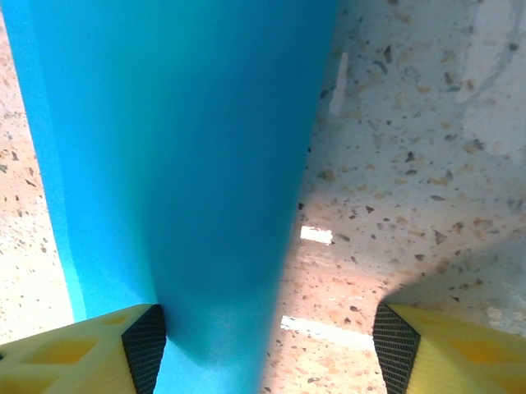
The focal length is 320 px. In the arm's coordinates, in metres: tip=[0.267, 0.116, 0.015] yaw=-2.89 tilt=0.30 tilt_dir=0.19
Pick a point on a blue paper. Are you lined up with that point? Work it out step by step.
Blue paper: at (164, 148)
Where the gripper would land: (276, 299)
Offset right in the image ≈ -0.029 m
Offset up in the image ≈ 0.048 m
Image right, in the arm's axes = (cos(yaw), sin(yaw)) = (cos(-2.89), sin(-2.89)) = (-0.969, -0.249)
Image up, in the arm's axes = (-sin(yaw), cos(yaw)) = (0.249, -0.969)
Move = offset right × image right + offset up × image up = -0.029 × (-0.969, -0.249) + 0.048 × (0.249, -0.969) = (0.040, -0.039) m
Target = tip + move = (0.267, 0.116) + (0.040, -0.039) = (0.307, 0.077) m
Distance to move = √(0.040² + (-0.039)²) = 0.056 m
Lined up (within 0.02 m)? 0.056 ≥ 0.02, so no
